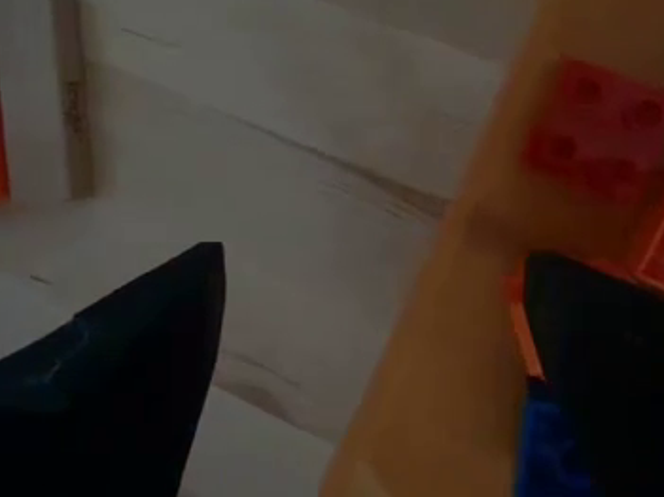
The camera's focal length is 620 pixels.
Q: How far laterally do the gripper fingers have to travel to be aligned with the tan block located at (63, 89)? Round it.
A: 10 cm left.
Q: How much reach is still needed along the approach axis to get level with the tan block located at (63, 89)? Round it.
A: 11 cm.
